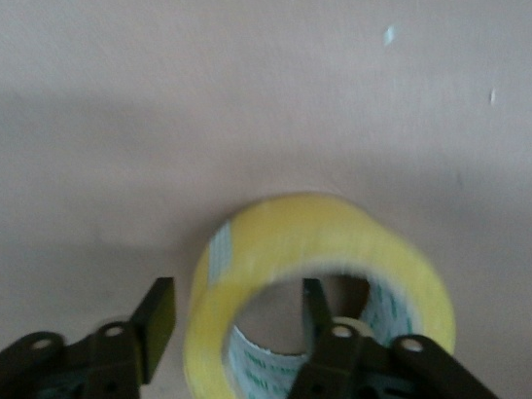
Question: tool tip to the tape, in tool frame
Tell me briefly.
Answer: Should be 2.0 cm to the right, 3.9 cm up and 2.1 cm back.

